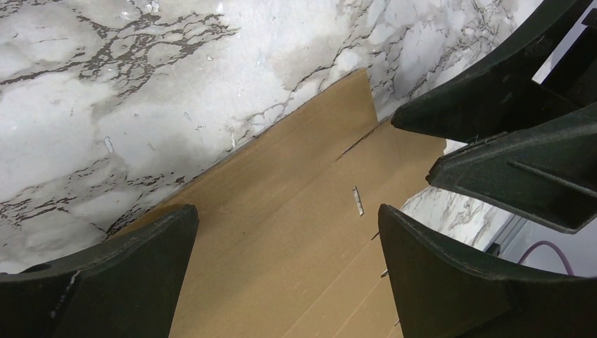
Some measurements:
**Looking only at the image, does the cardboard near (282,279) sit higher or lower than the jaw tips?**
lower

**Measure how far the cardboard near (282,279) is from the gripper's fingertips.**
7.9 centimeters

